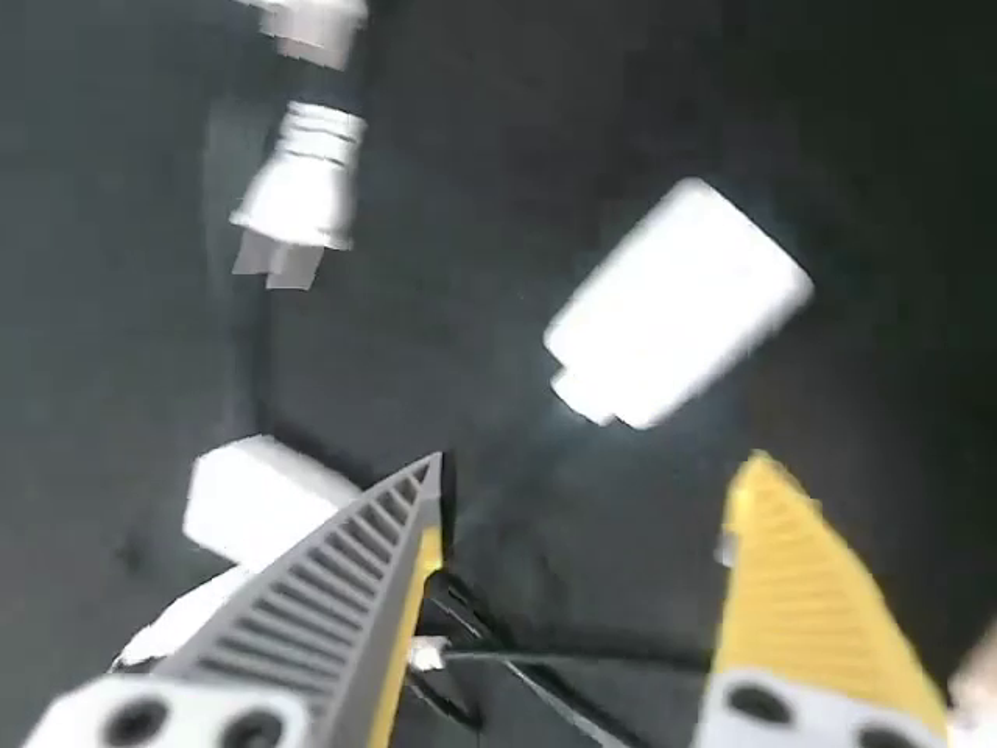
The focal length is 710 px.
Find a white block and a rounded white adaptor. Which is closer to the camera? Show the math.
White block: at (257, 499), depth ≈ 20.7 cm
Rounded white adaptor: at (679, 306), depth ≈ 15.9 cm
Comparison: 15.9 < 20.7
Closer: rounded white adaptor
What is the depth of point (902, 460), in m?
0.155
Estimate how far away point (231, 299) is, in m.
0.223
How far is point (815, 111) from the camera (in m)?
0.152
